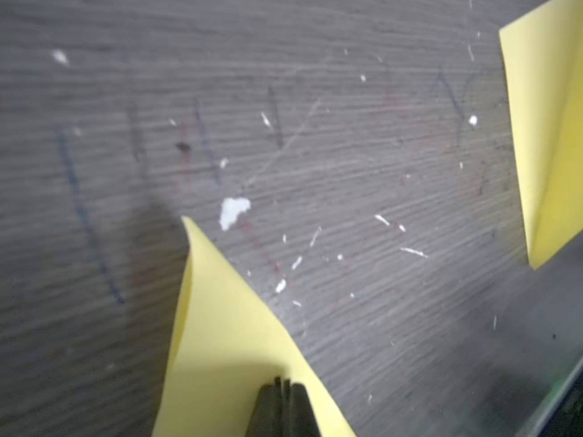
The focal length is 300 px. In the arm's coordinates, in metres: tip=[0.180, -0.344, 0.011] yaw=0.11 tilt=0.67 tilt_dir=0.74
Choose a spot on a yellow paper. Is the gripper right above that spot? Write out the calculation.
Yellow paper: at (233, 347)
Where the gripper would land: (271, 404)
Error right in the image ~ -0.013 m
Error up in the image ~ 0.022 m
Image right, in the arm's axes = (cos(yaw), sin(yaw)) = (cos(0.11), sin(0.11)) = (0.994, 0.110)
Image up, in the arm's axes = (-sin(yaw), cos(yaw)) = (-0.110, 0.994)
Move = error right * image right + error up * image up = -0.013 * (0.994, 0.110) + 0.022 * (-0.110, 0.994) = (-0.015, 0.020) m
New position = tip + move = (0.180, -0.344) + (-0.015, 0.020) = (0.165, -0.324) m
Length of the move = sqrt((-0.015)**2 + 0.020**2) = 0.025 m
Lined up (within 0.02 m)? 0.025 >= 0.02, so no
